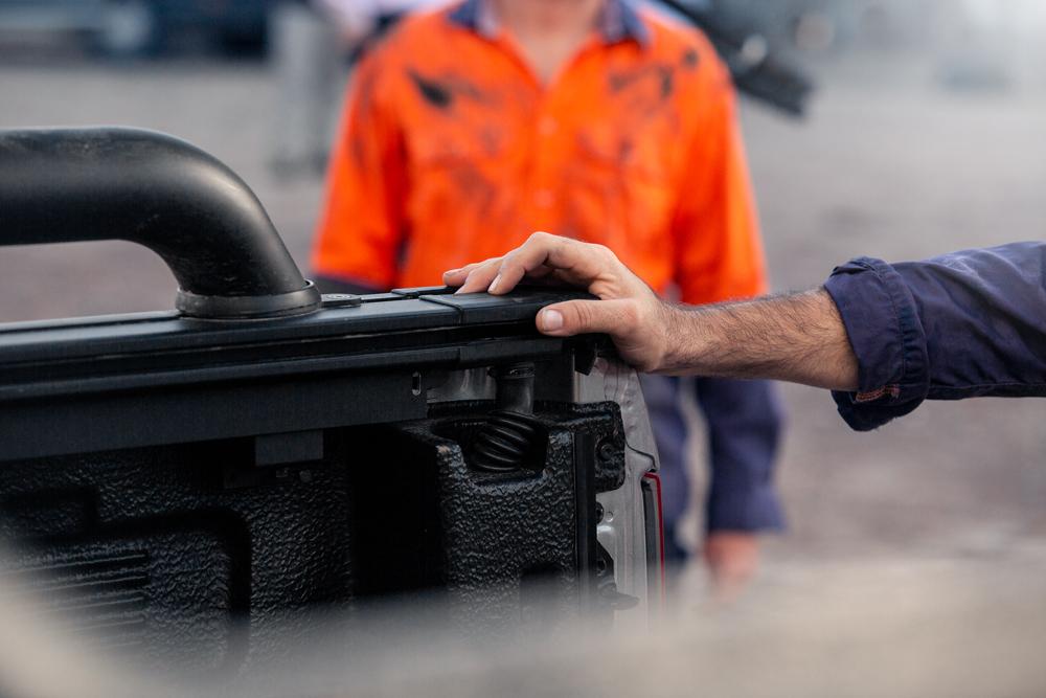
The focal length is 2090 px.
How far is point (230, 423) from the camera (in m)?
1.331
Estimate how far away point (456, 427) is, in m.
1.414
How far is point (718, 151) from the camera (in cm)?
244.0
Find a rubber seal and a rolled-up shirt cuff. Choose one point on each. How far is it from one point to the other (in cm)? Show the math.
Rubber seal: pixel (249, 305), depth ≈ 135.1 cm
Rolled-up shirt cuff: pixel (879, 343), depth ≈ 170.0 cm
Difference in the image plane ≈ 46.7 cm
Depth difference = 170.0 − 135.1 = 34.9 cm
Straight-line distance = √(difference in the image plane² + depth difference²) = √(46.7² + 34.9²) = 58.3 cm
